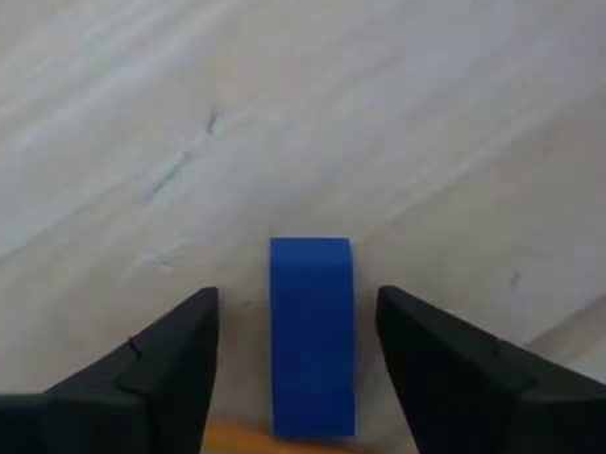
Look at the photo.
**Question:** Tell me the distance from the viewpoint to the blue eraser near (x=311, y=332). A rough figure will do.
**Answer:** 0.10 metres

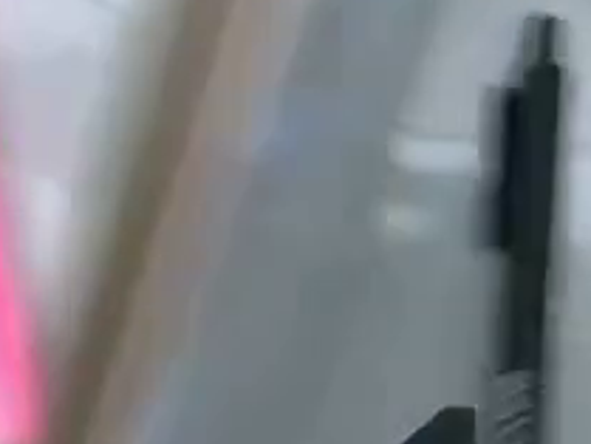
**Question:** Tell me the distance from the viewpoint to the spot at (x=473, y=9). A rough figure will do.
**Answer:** 0.18 metres

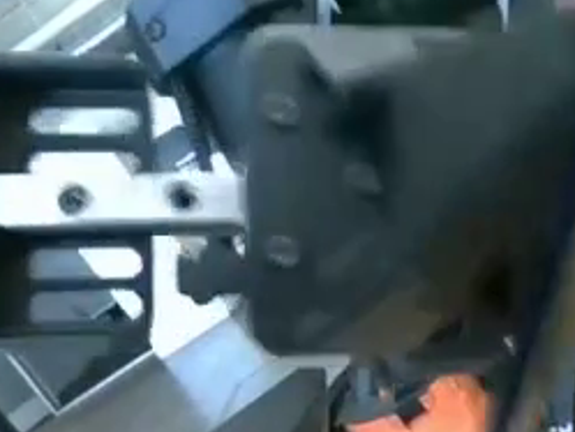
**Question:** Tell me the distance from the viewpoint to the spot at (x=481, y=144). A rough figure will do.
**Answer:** 0.10 metres

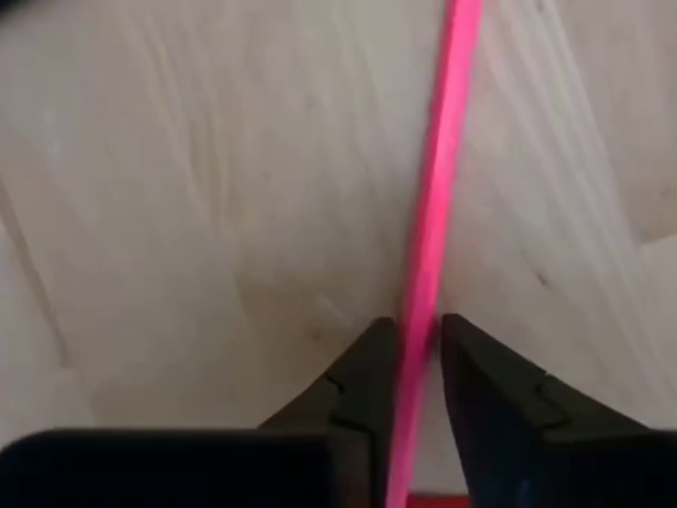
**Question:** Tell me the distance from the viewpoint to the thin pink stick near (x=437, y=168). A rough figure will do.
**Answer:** 0.09 metres

